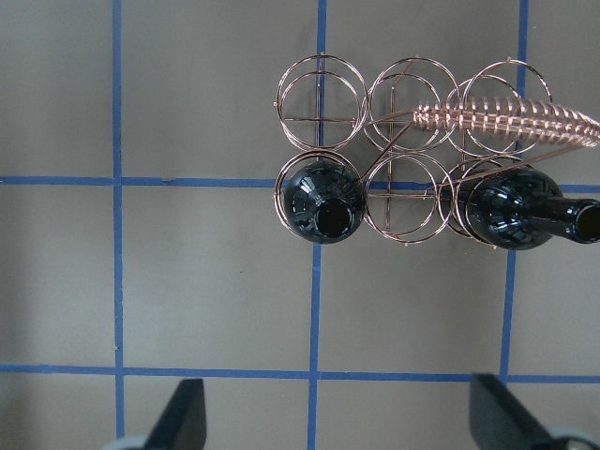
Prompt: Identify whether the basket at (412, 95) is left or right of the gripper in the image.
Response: right

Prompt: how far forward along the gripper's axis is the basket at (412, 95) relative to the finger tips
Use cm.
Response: approx. 38.2 centimetres

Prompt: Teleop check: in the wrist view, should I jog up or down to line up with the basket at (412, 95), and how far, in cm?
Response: 17.2 centimetres up

